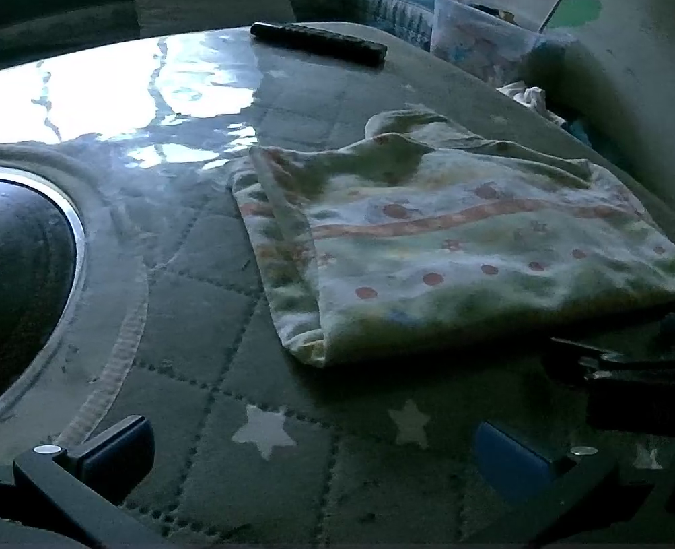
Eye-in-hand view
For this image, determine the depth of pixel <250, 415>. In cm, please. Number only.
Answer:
19.3
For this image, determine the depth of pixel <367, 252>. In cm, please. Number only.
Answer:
24.5
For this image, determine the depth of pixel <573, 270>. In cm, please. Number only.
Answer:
26.3
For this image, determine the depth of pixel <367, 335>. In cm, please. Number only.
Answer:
20.6
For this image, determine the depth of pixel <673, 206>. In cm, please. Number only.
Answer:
124.6
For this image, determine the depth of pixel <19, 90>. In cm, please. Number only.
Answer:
39.2
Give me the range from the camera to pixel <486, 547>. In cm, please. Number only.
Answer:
6.1
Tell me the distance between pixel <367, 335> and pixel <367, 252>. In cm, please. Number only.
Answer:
5.3
